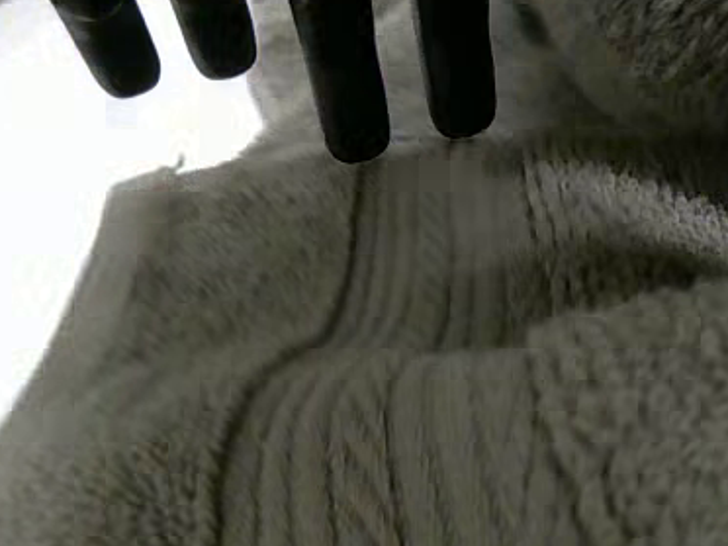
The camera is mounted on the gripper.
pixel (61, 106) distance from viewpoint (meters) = 0.441
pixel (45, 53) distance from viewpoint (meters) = 0.532
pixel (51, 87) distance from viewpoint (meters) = 0.474
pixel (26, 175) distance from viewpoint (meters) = 0.382
